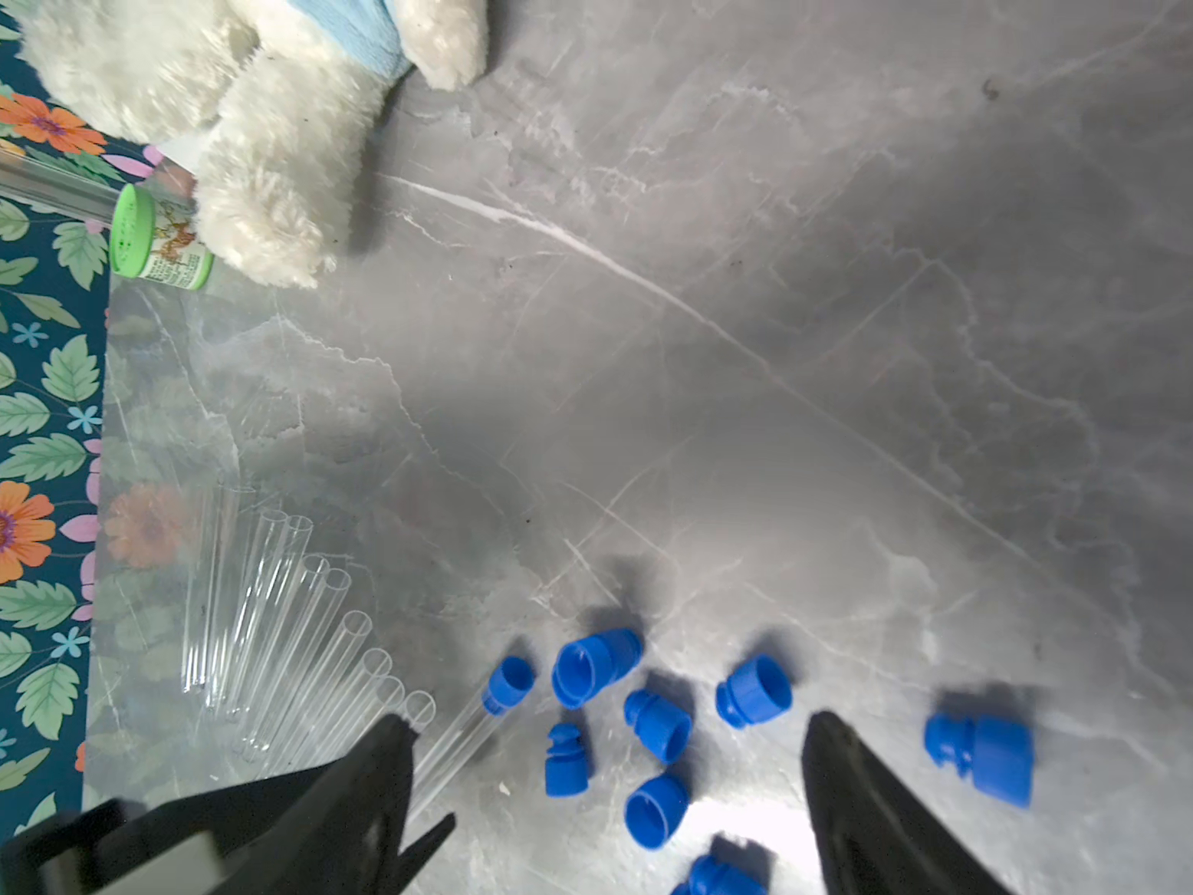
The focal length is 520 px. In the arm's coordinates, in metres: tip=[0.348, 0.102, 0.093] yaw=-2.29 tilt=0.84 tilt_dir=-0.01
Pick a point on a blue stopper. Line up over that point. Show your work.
Blue stopper: pixel (755, 695)
Spot straight below the gripper: (738, 661)
Offset right in the picture ≈ 0.006 m
Offset up in the picture ≈ -0.007 m
Picture right, in the arm's axes = (cos(yaw), sin(yaw)) = (cos(-2.29), sin(-2.29)) = (-0.659, -0.752)
Picture up, in the arm's axes = (-sin(yaw), cos(yaw)) = (0.752, -0.659)
Move = offset right × picture right + offset up × picture up = 0.006 × (-0.659, -0.752) + (-0.007) × (0.752, -0.659) = (-0.009, 0.000) m
Goal = tip + move = (0.348, 0.102) + (-0.009, 0.000) = (0.339, 0.102) m
Length of the move = √((-0.009)² + 0.000²) = 0.009 m
Lined up to begin with (within 0.02 m)? 0.009 < 0.02, so yes
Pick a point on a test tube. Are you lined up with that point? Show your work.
Test tube: pixel (326, 583)
Spot straight below the gripper: (738, 661)
Offset right in the picture ≈ -0.253 m
Offset up in the picture ≈ 0.005 m
Picture right, in the arm's axes = (cos(yaw), sin(yaw)) = (cos(-2.29), sin(-2.29)) = (-0.659, -0.752)
Picture up, in the arm's axes = (-sin(yaw), cos(yaw)) = (0.752, -0.659)
Move = offset right × picture right + offset up × picture up = -0.253 × (-0.659, -0.752) + 0.005 × (0.752, -0.659) = (0.170, 0.187) m
Goal = tip + move = (0.348, 0.102) + (0.170, 0.187) = (0.518, 0.289) m
Length of the move = √(0.170² + 0.187²) = 0.253 m
Lined up (within 0.02 m)? 0.253 ≥ 0.02, so no
